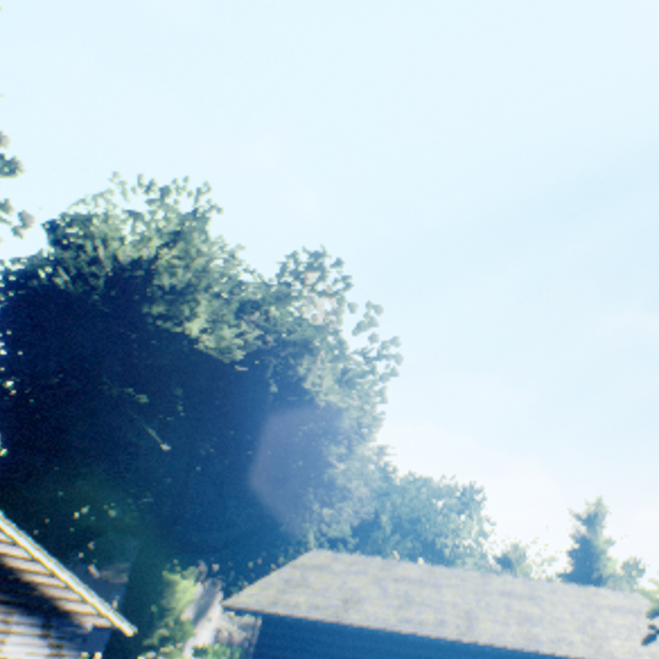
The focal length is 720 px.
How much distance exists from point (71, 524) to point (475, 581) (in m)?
24.5

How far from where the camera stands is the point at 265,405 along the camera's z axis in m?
33.1

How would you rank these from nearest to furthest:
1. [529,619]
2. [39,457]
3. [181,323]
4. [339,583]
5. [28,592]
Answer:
[529,619]
[339,583]
[28,592]
[181,323]
[39,457]

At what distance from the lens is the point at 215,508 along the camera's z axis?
3889 centimetres

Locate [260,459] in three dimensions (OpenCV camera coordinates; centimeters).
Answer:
(-279, 590, 3342)

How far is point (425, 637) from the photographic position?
15762mm

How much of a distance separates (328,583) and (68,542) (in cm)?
2134

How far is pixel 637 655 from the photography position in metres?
14.8

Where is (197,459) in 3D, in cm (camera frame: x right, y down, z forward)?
(-534, 568, 3268)

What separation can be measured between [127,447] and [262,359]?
6977 millimetres

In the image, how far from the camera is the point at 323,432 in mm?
34859

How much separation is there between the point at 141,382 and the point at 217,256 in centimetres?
604

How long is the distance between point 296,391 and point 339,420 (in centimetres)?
278

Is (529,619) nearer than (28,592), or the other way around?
(529,619)

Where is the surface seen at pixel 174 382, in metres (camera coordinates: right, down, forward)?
(-6.05, 2.31, 31.90)

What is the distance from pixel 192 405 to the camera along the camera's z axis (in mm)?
30328

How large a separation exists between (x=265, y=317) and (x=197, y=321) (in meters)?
7.04

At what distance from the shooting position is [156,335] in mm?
30629

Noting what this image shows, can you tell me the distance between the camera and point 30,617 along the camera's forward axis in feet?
69.3

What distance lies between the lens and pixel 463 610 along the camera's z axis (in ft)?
57.9

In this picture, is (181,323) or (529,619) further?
(181,323)

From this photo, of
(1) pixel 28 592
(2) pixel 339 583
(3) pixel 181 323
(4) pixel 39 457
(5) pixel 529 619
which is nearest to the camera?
(5) pixel 529 619

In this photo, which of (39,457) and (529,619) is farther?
(39,457)
